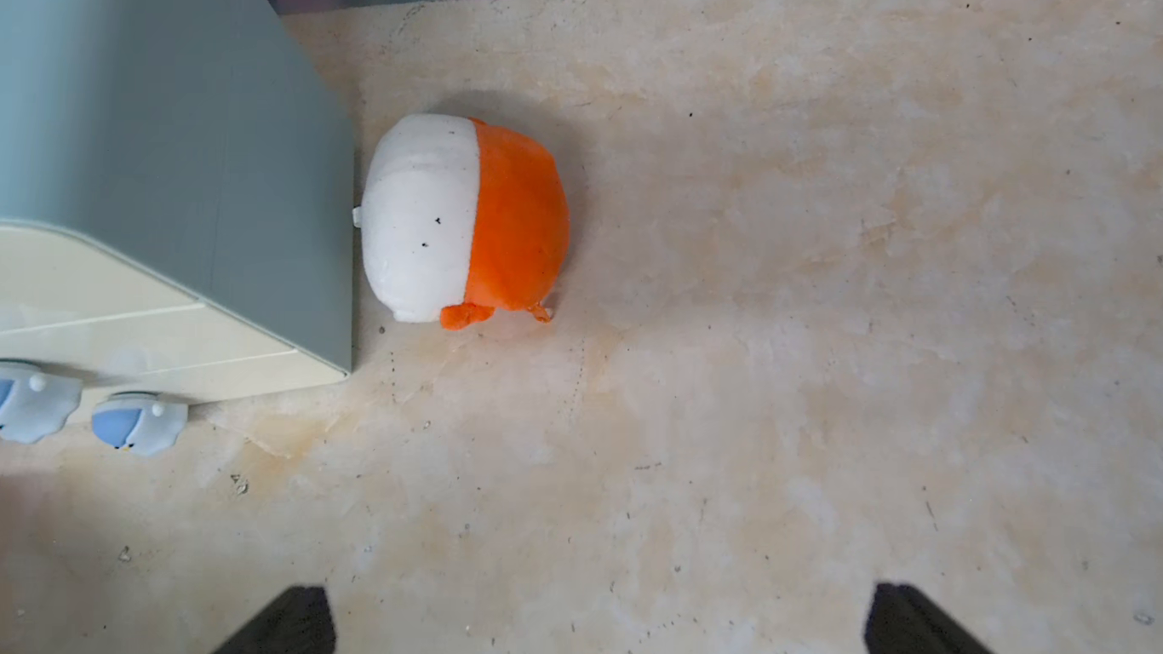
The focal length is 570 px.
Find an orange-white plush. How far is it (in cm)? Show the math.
Location: (463, 213)
Edges: (359, 207), (567, 241)
Size in the image = sqrt((567 - 359)^2 + (241 - 207)^2) = 211 px
Physical size ≈ 9.2 cm
Depth = focal length * physical size / size in the image = 570 * 9.2 / 211 = 24.9 cm
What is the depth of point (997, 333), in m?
0.277
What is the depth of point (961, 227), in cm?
29.6
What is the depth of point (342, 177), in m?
0.286
